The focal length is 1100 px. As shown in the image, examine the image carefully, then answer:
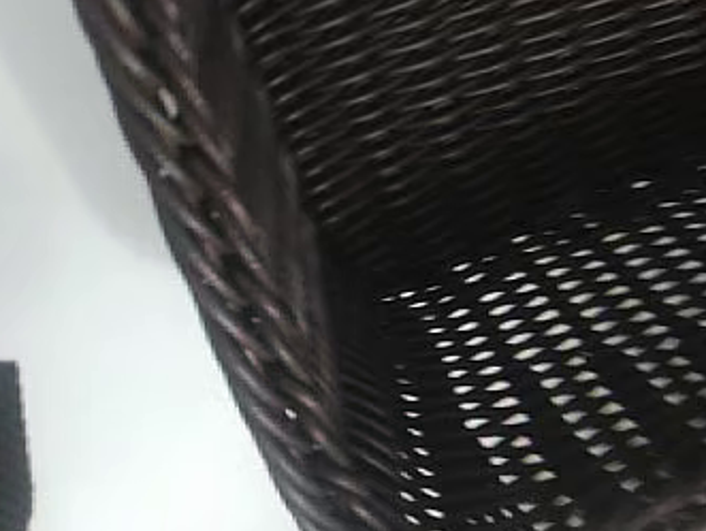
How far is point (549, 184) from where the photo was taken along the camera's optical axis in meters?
0.333

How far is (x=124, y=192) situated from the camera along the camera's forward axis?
30.0cm

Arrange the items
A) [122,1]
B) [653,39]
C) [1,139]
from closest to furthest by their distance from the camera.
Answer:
[122,1]
[1,139]
[653,39]

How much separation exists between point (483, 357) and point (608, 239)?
5.9cm

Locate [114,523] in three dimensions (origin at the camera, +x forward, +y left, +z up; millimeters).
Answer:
(331, 69, -74)

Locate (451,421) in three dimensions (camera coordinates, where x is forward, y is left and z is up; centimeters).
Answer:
(29.0, -2.6, -4.0)

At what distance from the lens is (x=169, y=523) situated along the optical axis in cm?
33.7

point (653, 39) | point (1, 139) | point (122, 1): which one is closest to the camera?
point (122, 1)

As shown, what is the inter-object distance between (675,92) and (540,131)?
0.048m

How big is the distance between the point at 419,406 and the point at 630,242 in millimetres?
90

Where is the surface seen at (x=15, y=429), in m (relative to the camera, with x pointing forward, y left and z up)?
(0.121, 0.036, -0.017)

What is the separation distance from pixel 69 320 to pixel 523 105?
0.143 meters

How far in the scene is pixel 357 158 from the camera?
0.313 m

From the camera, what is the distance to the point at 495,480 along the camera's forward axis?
0.892ft

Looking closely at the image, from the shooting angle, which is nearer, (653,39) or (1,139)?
(1,139)

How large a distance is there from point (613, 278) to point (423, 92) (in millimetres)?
79

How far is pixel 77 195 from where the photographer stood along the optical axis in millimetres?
296

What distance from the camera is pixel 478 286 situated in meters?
0.331

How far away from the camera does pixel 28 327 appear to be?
0.995 feet

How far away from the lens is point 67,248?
0.983 feet

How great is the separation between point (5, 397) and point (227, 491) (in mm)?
229

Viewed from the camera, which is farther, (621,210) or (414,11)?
(621,210)

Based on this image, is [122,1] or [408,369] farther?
[408,369]
